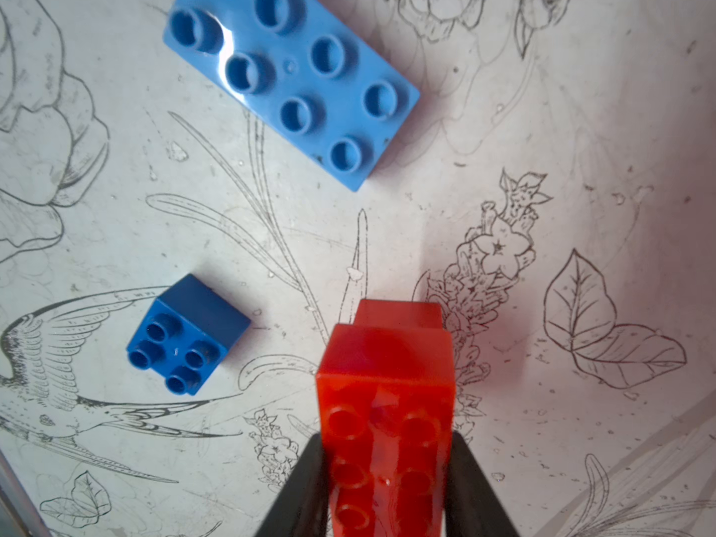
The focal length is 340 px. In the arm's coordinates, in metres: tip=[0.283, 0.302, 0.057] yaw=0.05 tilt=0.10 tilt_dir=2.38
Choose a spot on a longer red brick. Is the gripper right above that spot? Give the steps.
Longer red brick: at (387, 425)
Spot straight below the gripper: (386, 454)
Offset right in the picture ~ 0.001 m
Offset up in the picture ~ 0.020 m
Picture right, in the arm's axes = (cos(yaw), sin(yaw)) = (cos(0.05), sin(0.05)) = (0.999, 0.050)
Picture up, in the arm's axes = (-sin(yaw), cos(yaw)) = (-0.050, 0.999)
Move = offset right * picture right + offset up * picture up = 0.001 * (0.999, 0.050) + 0.020 * (-0.050, 0.999) = (0.000, 0.020) m
Goal = tip + move = (0.283, 0.302) + (0.000, 0.020) = (0.283, 0.322) m
Length of the move = sqrt(0.000**2 + 0.020**2) = 0.02000 m
Lined up (within 0.02 m)? 0.02000 >= 0.02, so no
